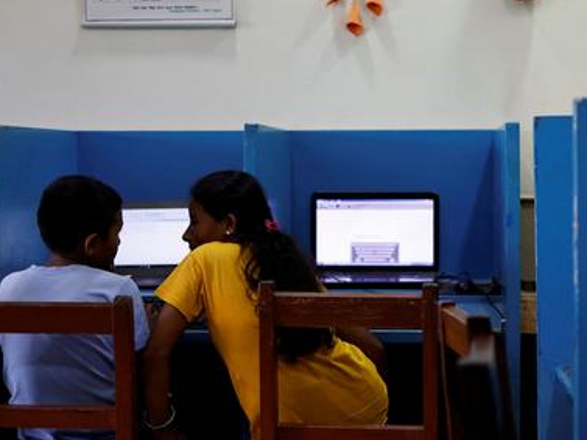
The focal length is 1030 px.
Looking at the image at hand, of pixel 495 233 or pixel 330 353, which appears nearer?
pixel 330 353

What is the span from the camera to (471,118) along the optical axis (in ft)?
11.8

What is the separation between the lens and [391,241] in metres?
3.26

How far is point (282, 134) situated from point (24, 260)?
33.5 inches

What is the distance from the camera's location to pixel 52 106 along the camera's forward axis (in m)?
3.82

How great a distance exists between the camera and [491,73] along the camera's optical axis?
3597mm

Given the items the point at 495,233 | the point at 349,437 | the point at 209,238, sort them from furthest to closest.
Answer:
1. the point at 495,233
2. the point at 209,238
3. the point at 349,437

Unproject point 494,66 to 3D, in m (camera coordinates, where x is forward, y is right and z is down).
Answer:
(3.59, 0.71, -0.54)

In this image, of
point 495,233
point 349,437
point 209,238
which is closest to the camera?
point 349,437

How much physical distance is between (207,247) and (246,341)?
224 mm

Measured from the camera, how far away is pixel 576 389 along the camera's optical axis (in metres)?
1.48

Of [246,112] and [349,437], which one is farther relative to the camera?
[246,112]

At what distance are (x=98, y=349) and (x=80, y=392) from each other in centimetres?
10

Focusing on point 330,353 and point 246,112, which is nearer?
point 330,353

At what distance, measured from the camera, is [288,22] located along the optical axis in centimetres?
368

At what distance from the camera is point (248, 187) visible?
2472 mm

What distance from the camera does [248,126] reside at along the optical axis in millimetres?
2816

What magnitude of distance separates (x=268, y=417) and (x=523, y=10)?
217 centimetres

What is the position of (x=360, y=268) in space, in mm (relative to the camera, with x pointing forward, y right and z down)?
(3253, 211, 152)

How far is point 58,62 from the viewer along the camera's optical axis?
3813 millimetres

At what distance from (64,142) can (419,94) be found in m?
1.22

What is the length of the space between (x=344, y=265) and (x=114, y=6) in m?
1.31

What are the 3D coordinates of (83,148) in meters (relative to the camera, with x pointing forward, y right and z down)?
(3.46, -0.69, -0.23)
